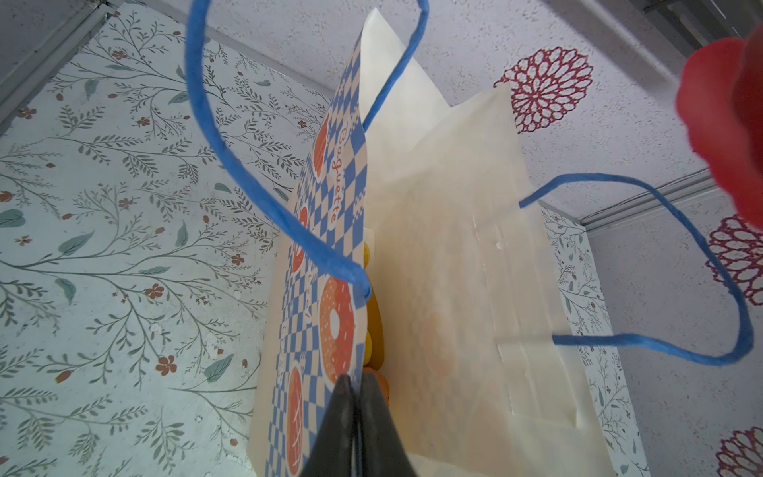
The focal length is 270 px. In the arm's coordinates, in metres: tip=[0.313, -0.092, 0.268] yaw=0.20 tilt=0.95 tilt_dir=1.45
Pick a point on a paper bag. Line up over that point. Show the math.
Paper bag: pixel (491, 406)
Where the gripper would land: (323, 383)
Error right in the image ≈ 0.111 m
Error up in the image ≈ -0.016 m
Image right, in the arm's axes = (cos(yaw), sin(yaw)) = (cos(0.20), sin(0.20)) = (0.980, 0.199)
Image up, in the arm's axes = (-sin(yaw), cos(yaw)) = (-0.199, 0.980)
Move = error right × image right + error up × image up = 0.111 × (0.980, 0.199) + (-0.016) × (-0.199, 0.980) = (0.112, 0.006) m
New position = tip + move = (0.313, -0.092) + (0.112, 0.006) = (0.425, -0.086) m
Distance to move = √(0.112² + 0.006²) = 0.112 m
Already lined up (within 0.02 m)? 0.112 ≥ 0.02, so no
